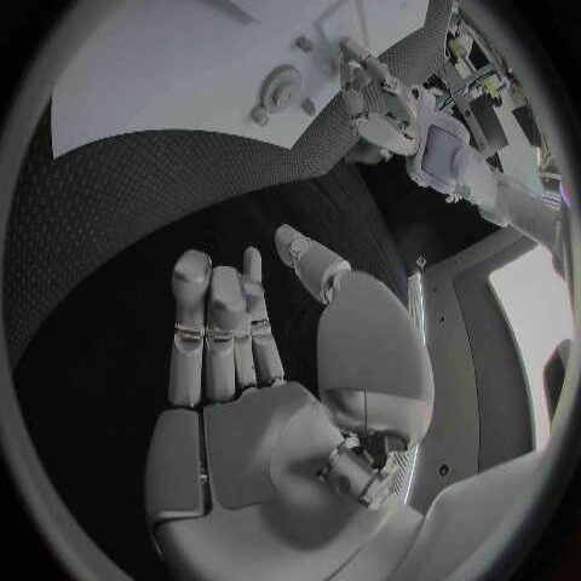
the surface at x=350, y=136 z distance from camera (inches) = 18.1
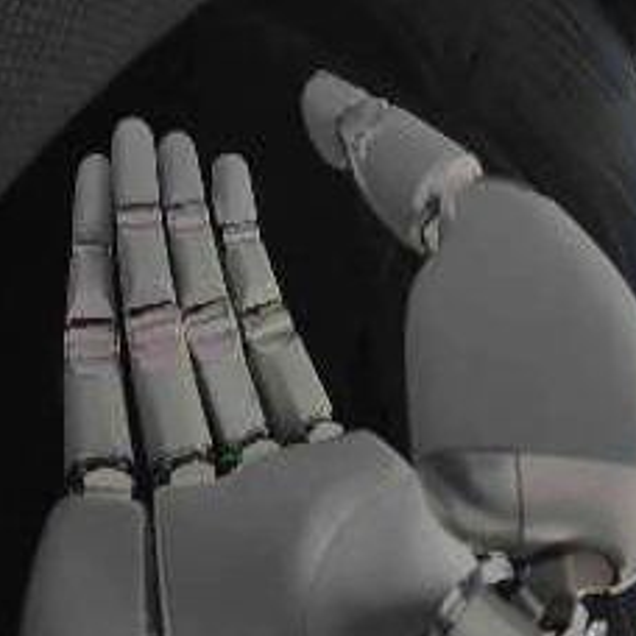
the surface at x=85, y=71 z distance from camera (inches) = 8.5
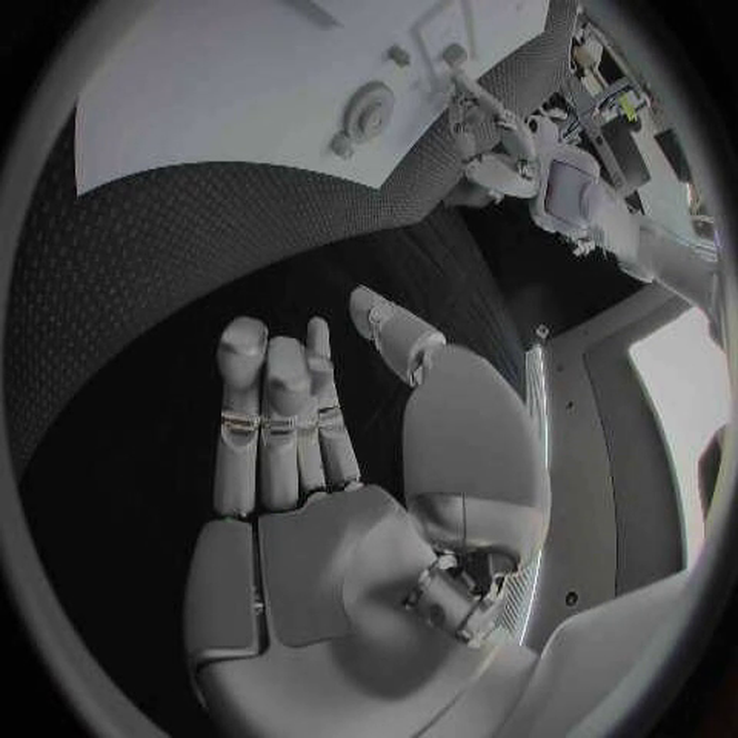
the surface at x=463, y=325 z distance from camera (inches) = 56.6
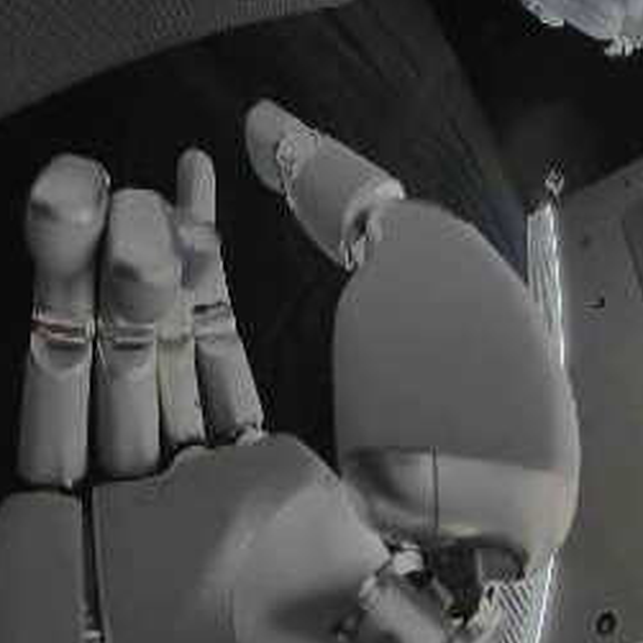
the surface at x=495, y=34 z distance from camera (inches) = 72.7
